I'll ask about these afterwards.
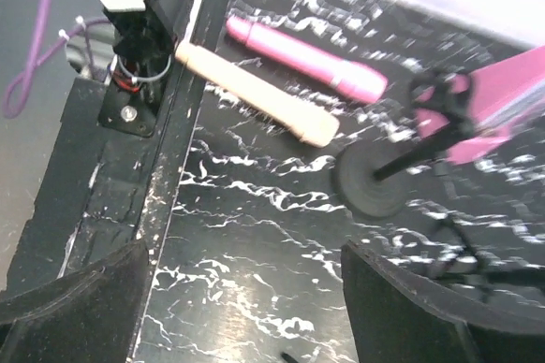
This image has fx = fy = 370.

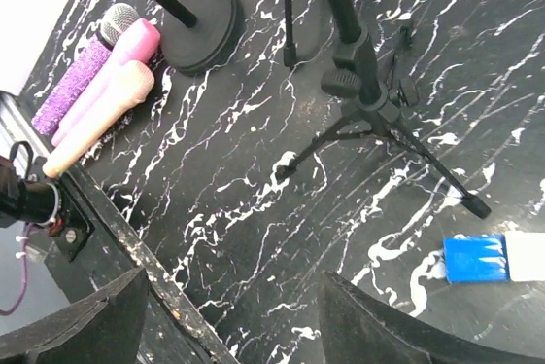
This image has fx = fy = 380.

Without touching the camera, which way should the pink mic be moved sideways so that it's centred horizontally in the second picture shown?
Right

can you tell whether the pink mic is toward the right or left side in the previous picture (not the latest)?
Right

